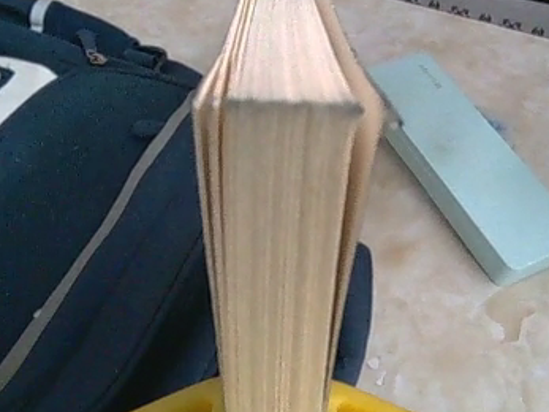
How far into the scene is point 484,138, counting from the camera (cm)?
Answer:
44.7 cm
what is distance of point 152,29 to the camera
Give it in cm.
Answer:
57.8 cm
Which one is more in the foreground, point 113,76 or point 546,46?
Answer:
Point 113,76
